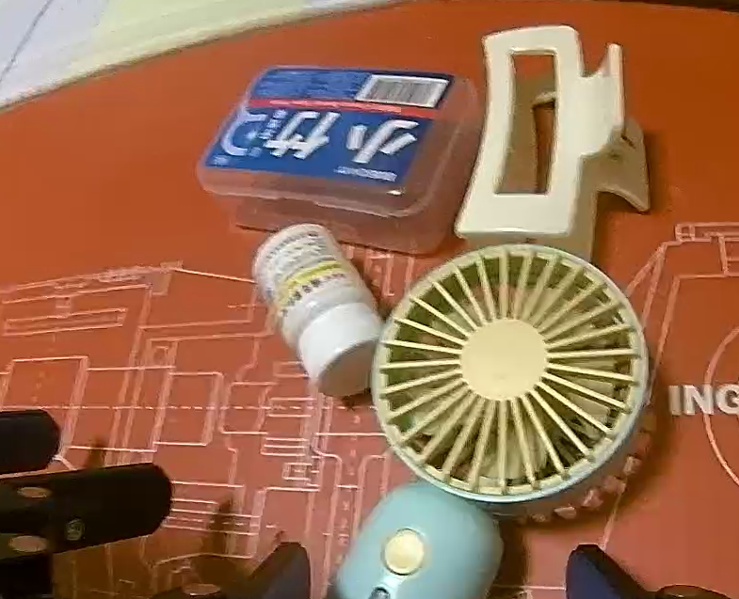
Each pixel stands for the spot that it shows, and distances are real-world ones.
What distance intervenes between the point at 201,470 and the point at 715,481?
148mm

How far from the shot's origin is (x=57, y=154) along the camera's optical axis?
1.066ft

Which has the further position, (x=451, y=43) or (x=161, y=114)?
(x=161, y=114)

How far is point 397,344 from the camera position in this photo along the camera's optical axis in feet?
0.546

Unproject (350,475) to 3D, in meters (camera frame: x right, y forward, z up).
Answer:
(-0.006, 0.191, -0.048)

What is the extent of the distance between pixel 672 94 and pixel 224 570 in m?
0.212

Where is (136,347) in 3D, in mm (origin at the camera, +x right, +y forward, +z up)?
(-83, 241, -15)

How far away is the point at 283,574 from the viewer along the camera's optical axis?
117 mm

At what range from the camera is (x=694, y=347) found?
0.176 meters

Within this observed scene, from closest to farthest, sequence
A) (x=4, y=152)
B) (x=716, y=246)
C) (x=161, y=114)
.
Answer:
1. (x=716, y=246)
2. (x=161, y=114)
3. (x=4, y=152)

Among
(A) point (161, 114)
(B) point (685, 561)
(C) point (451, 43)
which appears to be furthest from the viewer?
(A) point (161, 114)

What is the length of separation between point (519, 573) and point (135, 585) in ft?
0.384

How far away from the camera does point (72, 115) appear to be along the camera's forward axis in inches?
13.33

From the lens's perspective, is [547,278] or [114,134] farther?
[114,134]

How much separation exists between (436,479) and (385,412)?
0.068 feet

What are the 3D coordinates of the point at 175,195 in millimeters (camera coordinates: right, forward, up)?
(-78, 275, 43)

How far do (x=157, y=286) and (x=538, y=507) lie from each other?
16.5 centimetres

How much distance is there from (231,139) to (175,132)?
78 millimetres

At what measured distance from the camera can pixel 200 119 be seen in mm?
295

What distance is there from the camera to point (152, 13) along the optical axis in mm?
359

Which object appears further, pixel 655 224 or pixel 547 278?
pixel 655 224

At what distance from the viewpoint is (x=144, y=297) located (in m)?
0.252

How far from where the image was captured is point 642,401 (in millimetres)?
142
